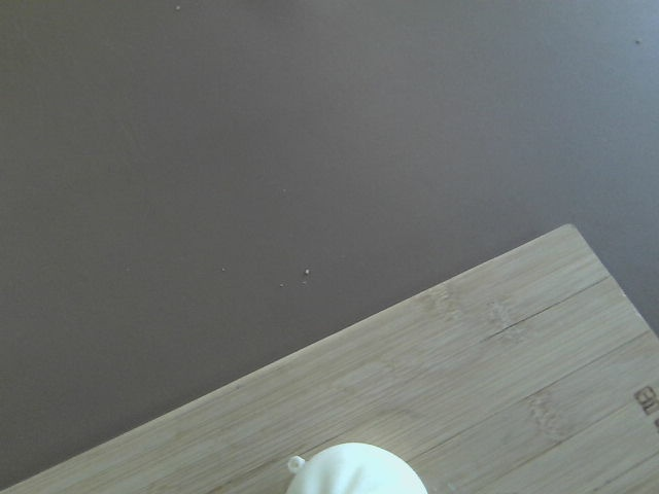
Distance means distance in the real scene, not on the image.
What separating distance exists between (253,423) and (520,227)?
176mm

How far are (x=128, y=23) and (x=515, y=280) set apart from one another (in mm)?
297

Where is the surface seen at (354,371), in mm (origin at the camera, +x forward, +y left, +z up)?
(224, -12, -57)

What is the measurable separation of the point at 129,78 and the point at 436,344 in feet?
0.816

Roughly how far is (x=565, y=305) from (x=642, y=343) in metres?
0.039

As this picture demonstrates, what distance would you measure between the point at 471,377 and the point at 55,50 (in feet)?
1.065

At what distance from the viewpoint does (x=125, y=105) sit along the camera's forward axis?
298 mm

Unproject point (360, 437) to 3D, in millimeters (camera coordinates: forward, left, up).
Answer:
(213, -14, -84)

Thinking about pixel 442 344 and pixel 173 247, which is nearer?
pixel 442 344

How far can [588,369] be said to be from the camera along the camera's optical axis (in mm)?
227

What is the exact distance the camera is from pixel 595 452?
0.213 meters

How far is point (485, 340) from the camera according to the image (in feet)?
0.757

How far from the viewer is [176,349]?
241 millimetres

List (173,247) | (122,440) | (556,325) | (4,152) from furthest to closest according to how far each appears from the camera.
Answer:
(4,152)
(173,247)
(556,325)
(122,440)

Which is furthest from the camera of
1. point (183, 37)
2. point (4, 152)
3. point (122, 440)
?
point (183, 37)

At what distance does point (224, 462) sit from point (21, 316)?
134mm

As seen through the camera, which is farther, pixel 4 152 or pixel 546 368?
pixel 4 152

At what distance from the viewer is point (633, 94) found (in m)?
0.307

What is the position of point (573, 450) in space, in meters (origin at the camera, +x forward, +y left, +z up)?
(0.213, -0.108, -0.089)

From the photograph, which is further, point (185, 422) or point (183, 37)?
point (183, 37)

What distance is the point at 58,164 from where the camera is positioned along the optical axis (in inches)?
11.07

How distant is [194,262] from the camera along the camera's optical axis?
25.9cm

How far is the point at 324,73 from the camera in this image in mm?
310
